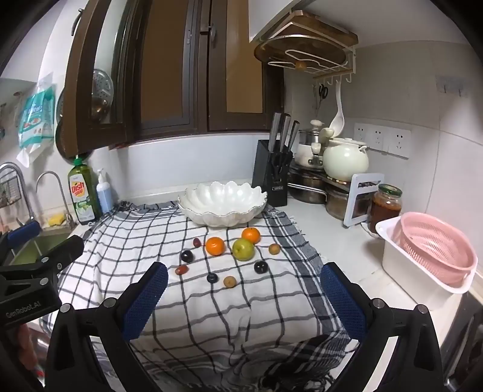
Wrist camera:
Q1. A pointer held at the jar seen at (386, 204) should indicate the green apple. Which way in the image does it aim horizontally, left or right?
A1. Left.

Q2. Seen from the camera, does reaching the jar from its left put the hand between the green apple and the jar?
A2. Yes.

